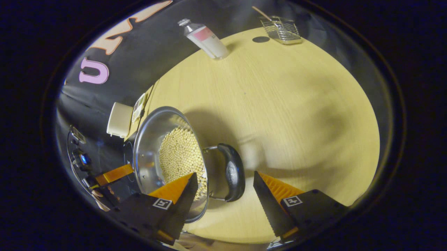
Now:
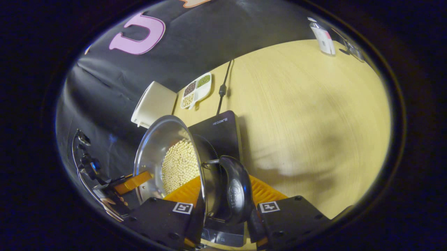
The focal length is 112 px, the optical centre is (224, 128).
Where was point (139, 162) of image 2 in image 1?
[138, 151]
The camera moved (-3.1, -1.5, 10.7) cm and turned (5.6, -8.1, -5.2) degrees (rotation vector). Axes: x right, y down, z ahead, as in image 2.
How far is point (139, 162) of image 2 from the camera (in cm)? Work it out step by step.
Same point in image 1: (138, 151)
Lens distortion: too large to triangulate
Estimated depth ≈ 24.5 cm
